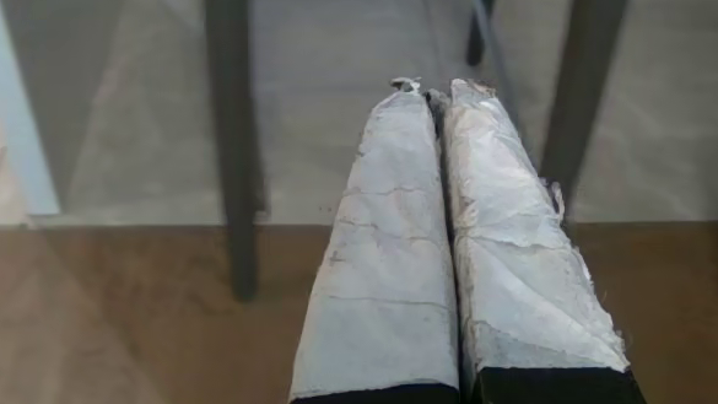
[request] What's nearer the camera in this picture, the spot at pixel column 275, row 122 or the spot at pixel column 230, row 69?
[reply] The spot at pixel column 230, row 69
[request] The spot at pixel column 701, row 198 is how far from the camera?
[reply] ~108.0 centimetres
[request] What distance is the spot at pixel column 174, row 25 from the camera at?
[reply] ~128.1 centimetres
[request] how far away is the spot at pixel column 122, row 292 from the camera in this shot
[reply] ~92.4 centimetres
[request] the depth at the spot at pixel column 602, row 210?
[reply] ~105.6 centimetres
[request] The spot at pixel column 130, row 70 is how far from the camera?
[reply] ~119.5 centimetres
